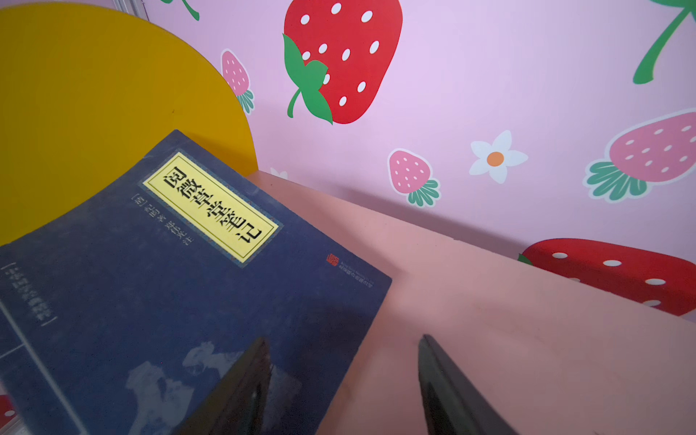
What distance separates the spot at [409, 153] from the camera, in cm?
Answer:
36 cm
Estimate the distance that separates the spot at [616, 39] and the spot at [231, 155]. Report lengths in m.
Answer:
0.37 m
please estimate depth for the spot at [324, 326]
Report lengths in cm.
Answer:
13 cm
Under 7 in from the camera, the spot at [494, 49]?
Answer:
No
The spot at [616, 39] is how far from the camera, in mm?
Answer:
221 mm
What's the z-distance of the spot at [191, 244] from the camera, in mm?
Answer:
146 mm
